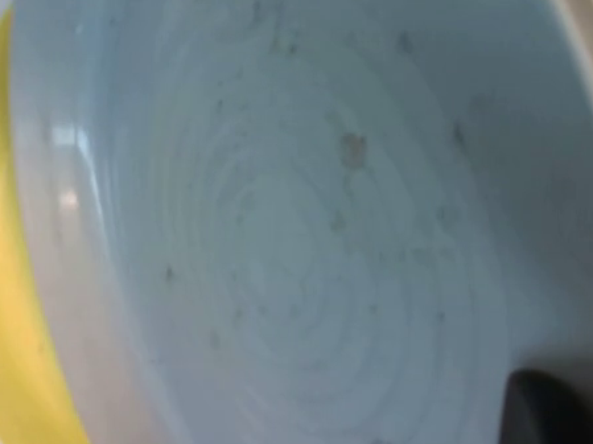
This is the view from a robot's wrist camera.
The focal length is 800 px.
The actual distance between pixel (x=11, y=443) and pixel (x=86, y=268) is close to 12.2cm.
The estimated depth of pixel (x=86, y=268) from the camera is 22.6cm.
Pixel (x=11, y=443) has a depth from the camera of 31.0cm.
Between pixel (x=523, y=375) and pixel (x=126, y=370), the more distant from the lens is pixel (x=126, y=370).
